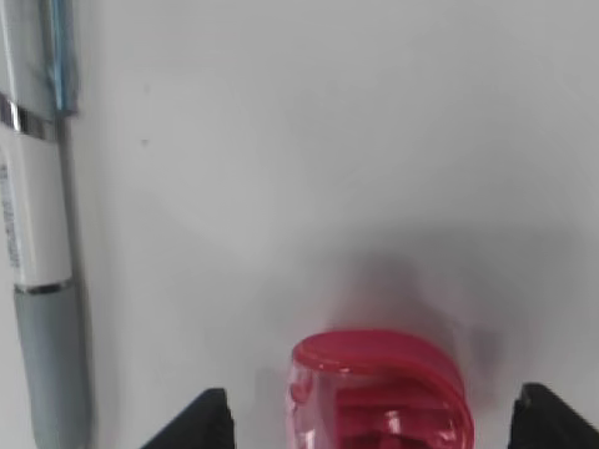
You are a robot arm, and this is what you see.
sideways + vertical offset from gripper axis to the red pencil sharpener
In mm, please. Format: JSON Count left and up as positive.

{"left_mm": -2, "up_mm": -9}

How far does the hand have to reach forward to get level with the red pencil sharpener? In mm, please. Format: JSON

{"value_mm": 5}

